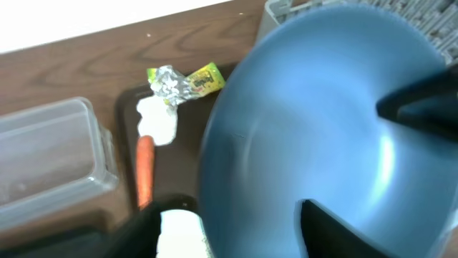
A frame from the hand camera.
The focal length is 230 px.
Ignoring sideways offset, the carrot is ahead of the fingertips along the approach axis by 26.8 centimeters.
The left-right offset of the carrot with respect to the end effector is 14.2 centimeters left.
